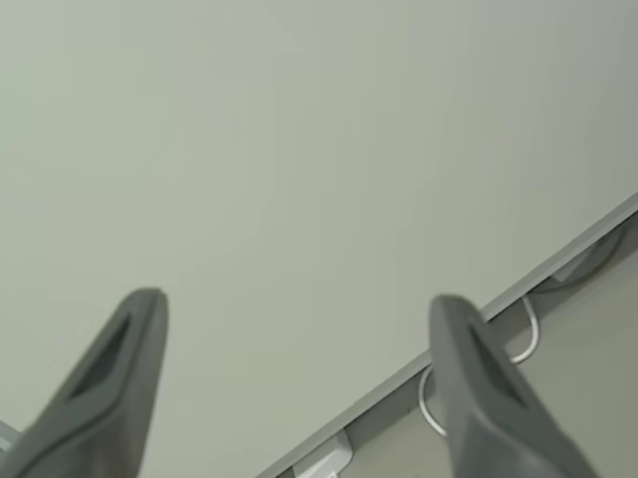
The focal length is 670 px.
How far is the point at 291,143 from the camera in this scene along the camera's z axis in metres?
0.72

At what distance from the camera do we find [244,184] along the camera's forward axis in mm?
737

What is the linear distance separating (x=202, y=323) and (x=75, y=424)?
0.77 m

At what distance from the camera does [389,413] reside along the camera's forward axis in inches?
37.86

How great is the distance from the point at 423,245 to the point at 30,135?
1.469ft

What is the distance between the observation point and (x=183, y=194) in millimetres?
740

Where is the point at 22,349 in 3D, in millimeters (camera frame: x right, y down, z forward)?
(-383, 142, 843)

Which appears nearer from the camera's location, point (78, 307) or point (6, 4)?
point (6, 4)

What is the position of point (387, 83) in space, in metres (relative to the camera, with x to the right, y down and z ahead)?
(0.068, -0.156, 0.685)

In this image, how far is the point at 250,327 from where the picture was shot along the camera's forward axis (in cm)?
82.9

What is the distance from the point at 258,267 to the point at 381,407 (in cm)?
33.9

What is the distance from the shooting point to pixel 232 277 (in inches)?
31.29

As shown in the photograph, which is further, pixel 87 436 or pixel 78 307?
pixel 78 307

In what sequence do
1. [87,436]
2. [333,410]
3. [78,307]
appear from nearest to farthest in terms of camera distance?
[87,436] < [78,307] < [333,410]

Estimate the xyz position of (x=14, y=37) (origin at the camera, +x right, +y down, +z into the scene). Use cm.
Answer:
(-30.0, -19.8, 65.8)

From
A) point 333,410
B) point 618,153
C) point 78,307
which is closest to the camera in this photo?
point 618,153

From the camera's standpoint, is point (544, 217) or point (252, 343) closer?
point (544, 217)

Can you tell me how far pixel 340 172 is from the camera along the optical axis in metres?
0.73

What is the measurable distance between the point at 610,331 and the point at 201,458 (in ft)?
1.88

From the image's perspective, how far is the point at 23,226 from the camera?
2.488 ft

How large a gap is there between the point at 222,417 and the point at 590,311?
19.48 inches

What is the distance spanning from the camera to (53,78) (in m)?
0.68

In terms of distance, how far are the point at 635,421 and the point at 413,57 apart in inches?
16.59
